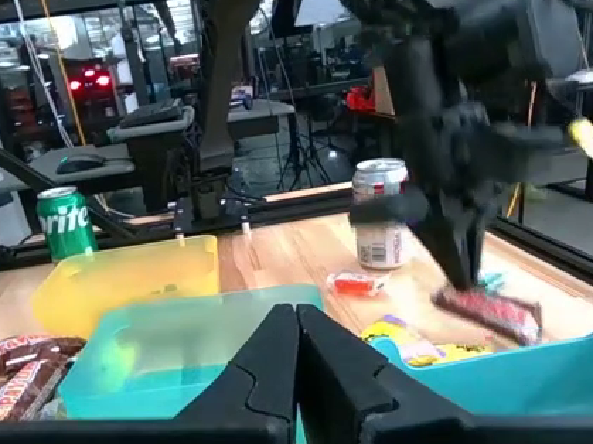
Robot self-check: advance 400 millimetres in gripper direction; still short of the bar?
A. Yes B. No
-> B
is the bar on the gripper's right side
A. Yes B. No
-> A
